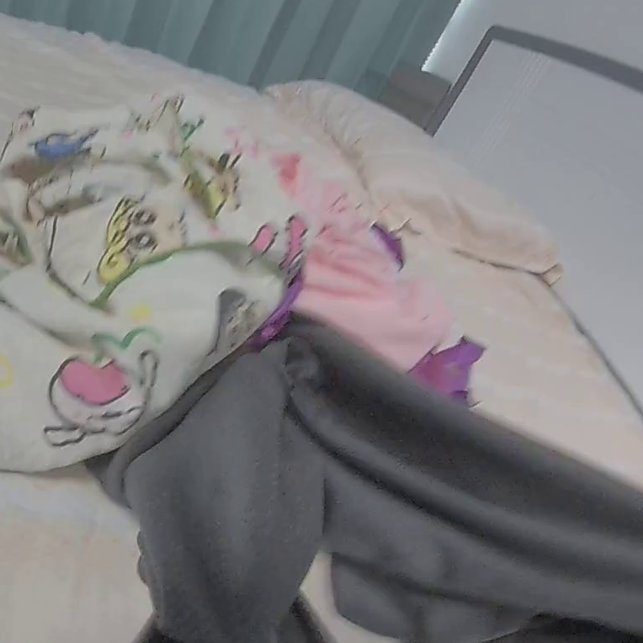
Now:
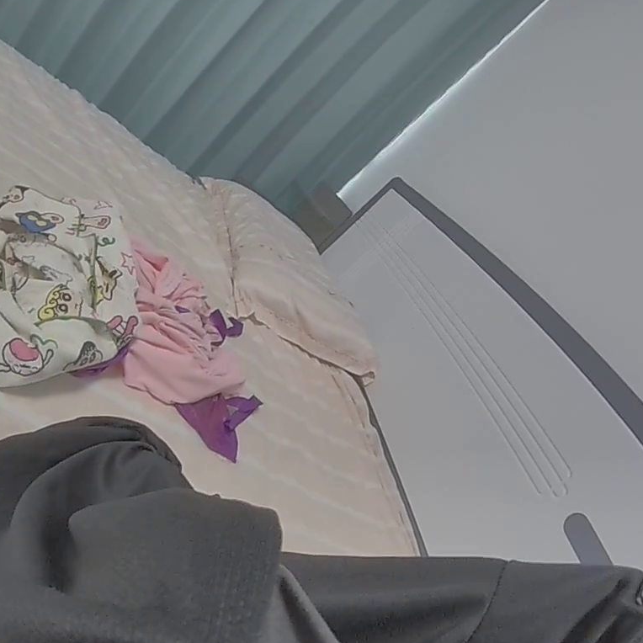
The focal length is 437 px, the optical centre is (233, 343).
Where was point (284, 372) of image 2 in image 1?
[470, 291]
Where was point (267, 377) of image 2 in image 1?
[457, 303]
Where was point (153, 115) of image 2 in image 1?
[186, 39]
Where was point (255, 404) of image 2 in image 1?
[473, 351]
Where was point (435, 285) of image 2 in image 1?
[603, 136]
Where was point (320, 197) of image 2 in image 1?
[404, 77]
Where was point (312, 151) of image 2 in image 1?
[380, 27]
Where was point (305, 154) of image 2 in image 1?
[373, 32]
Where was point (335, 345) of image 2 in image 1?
[508, 239]
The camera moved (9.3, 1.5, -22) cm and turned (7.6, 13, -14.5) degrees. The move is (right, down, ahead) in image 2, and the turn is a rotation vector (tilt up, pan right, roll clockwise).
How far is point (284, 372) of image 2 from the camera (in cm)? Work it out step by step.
Match in image 1: (470, 291)
Lens distortion: too large to triangulate
Depth ≈ 83.4 cm
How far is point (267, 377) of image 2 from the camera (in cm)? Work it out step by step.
Match in image 1: (457, 303)
Lens distortion: too large to triangulate
Depth ≈ 77.0 cm
